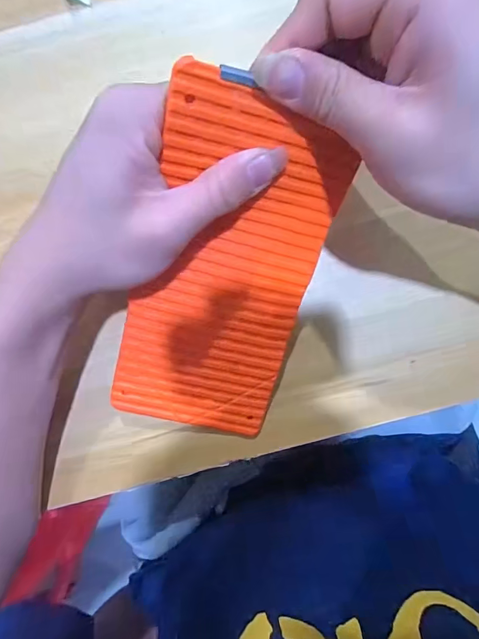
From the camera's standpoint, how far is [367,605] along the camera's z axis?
0.268 metres

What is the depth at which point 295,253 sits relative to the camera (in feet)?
0.701

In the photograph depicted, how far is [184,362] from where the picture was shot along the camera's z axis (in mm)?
230

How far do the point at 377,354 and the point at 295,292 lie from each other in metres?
0.077

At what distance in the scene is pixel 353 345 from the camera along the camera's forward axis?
252mm

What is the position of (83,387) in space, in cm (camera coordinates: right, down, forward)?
(-10.5, 4.5, 25.1)

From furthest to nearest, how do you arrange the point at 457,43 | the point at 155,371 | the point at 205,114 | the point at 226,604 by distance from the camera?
the point at 226,604 > the point at 155,371 > the point at 205,114 > the point at 457,43

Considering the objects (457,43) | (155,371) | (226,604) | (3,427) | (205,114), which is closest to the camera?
(457,43)

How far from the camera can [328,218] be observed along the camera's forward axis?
0.206 meters

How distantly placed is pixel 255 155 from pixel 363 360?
151 mm

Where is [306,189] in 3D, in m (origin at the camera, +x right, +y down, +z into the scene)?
(0.035, -0.068, 0.195)

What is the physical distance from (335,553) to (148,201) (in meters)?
0.291

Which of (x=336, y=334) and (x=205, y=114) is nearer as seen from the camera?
(x=205, y=114)

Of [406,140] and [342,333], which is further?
[342,333]

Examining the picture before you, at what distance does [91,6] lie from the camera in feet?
0.774

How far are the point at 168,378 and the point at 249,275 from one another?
81mm

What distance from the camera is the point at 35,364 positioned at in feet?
0.616

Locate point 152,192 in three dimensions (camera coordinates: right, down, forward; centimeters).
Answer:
(-3.7, -5.5, 16.1)

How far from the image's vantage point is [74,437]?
25.3 cm

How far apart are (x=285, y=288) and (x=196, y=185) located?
0.274 feet

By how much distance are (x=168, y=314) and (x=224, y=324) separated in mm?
34

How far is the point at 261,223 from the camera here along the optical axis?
20.4 centimetres

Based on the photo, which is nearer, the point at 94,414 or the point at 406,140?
the point at 406,140
